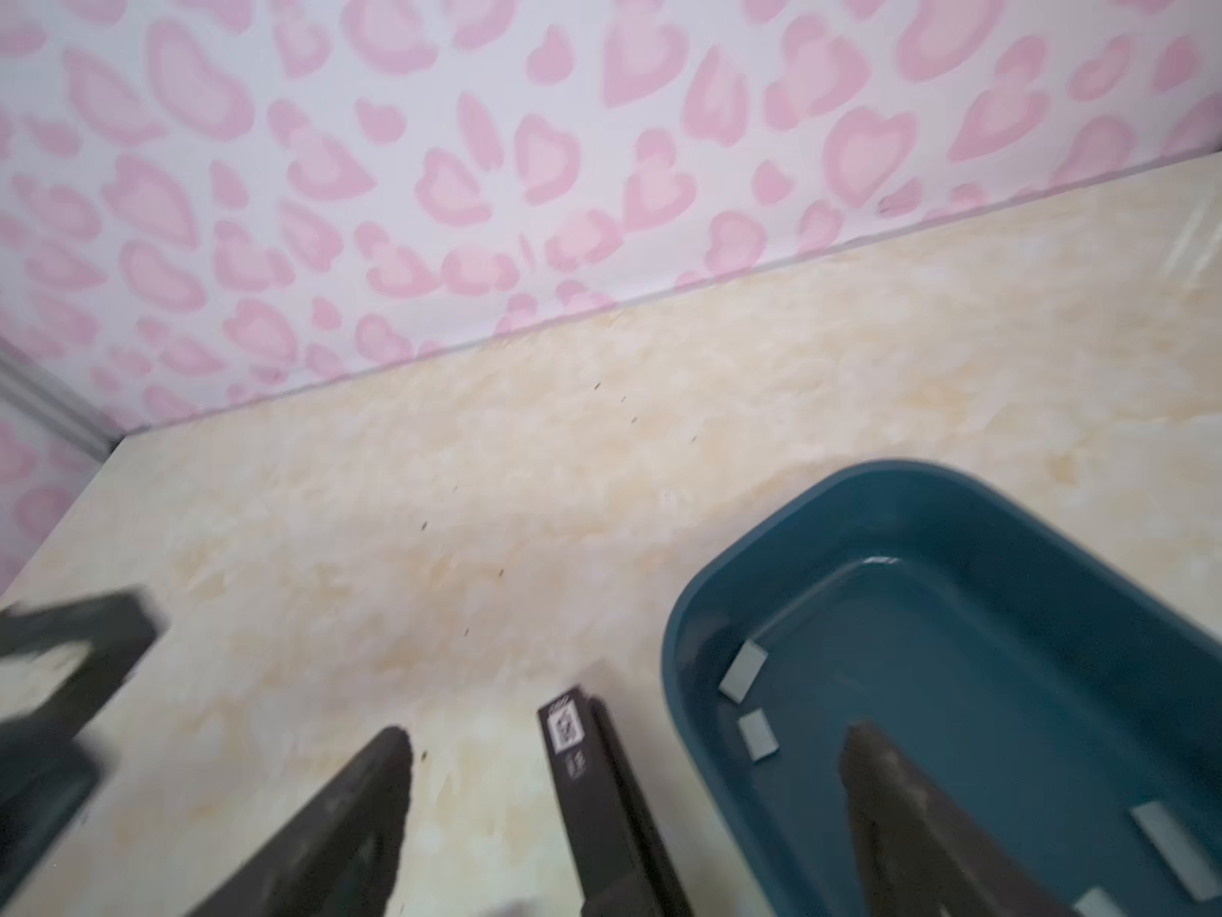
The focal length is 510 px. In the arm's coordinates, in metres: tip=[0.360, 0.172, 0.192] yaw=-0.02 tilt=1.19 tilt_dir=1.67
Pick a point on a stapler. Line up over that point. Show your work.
Stapler: at (592, 778)
Spot straight below the gripper: (736, 851)
Error right in the picture ≈ -0.051 m
Error up in the picture ≈ 0.022 m
Picture right, in the arm's axes = (cos(yaw), sin(yaw)) = (cos(-0.02), sin(-0.02)) = (1.000, -0.020)
Picture up, in the arm's axes = (-sin(yaw), cos(yaw)) = (0.020, 1.000)
Move = error right * picture right + error up * picture up = -0.051 * (1.000, -0.020) + 0.022 * (0.020, 1.000) = (-0.051, 0.023) m
Goal = tip + move = (0.360, 0.172) + (-0.051, 0.023) = (0.309, 0.195) m
Length of the move = sqrt((-0.051)^2 + 0.023^2) = 0.056 m
Already lined up (within 0.02 m)? 0.056 >= 0.02, so no
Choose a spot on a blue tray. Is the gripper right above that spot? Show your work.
Blue tray: at (687, 635)
Spot straight below the gripper: (736, 851)
Error right in the picture ≈ -0.004 m
Error up in the picture ≈ 0.069 m
Picture right, in the arm's axes = (cos(yaw), sin(yaw)) = (cos(-0.02), sin(-0.02)) = (1.000, -0.020)
Picture up, in the arm's axes = (-sin(yaw), cos(yaw)) = (0.020, 1.000)
Move = error right * picture right + error up * picture up = -0.004 * (1.000, -0.020) + 0.069 * (0.020, 1.000) = (-0.003, 0.069) m
Goal = tip + move = (0.360, 0.172) + (-0.003, 0.069) = (0.357, 0.241) m
Length of the move = sqrt((-0.003)^2 + 0.069^2) = 0.069 m
Lined up (within 0.02 m)? 0.069 >= 0.02, so no
